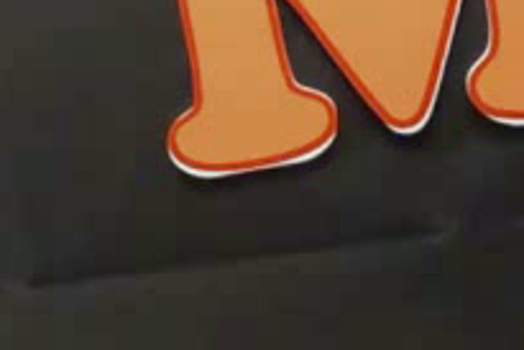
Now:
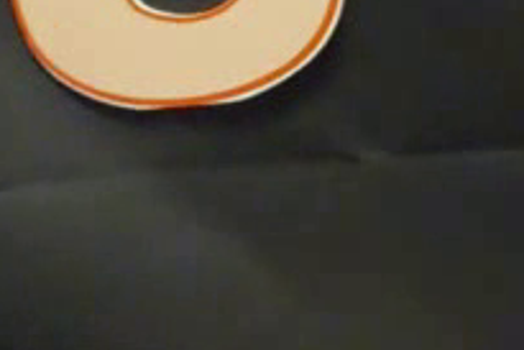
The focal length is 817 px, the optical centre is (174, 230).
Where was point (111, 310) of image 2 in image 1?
out of view
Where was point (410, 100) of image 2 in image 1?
[27, 237]
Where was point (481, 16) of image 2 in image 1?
[73, 157]
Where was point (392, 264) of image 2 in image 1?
out of view
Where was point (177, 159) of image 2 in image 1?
out of view
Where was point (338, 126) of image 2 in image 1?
out of view
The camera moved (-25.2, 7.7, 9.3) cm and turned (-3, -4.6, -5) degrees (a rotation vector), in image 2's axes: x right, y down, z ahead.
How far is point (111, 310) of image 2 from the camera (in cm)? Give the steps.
Same point in image 1: out of view, so can't triangulate
Estimated depth ~ 76.2 cm
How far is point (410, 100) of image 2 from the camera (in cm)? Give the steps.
Same point in image 1: (27, 237)
Lens distortion: too large to triangulate
Estimated depth ~ 60.9 cm
